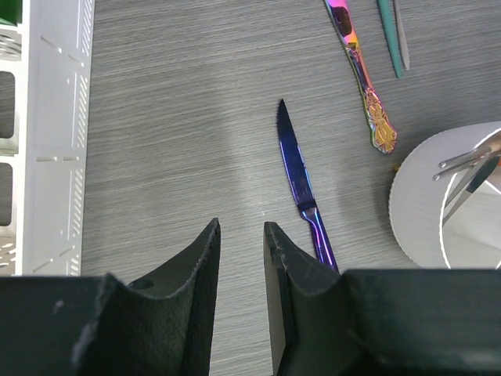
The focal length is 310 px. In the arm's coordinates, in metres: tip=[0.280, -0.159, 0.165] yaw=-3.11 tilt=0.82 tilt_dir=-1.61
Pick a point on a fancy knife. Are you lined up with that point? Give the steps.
Fancy knife: pixel (383, 133)
Spot straight below the gripper: (232, 198)
Error right in the image ≈ 0.148 m
Error up in the image ≈ 0.065 m
Image right, in the arm's axes = (cos(yaw), sin(yaw)) = (cos(-3.11), sin(-3.11)) = (-1.000, -0.032)
Image up, in the arm's axes = (-sin(yaw), cos(yaw)) = (0.032, -1.000)
Move = error right × image right + error up × image up = 0.148 × (-1.000, -0.032) + 0.065 × (0.032, -1.000) = (-0.146, -0.070) m
Target = tip + move = (0.280, -0.159) + (-0.146, -0.070) = (0.134, -0.229) m
Length of the move = √((-0.146)² + (-0.070)²) = 0.162 m
Lined up (within 0.02 m)? 0.162 ≥ 0.02, so no
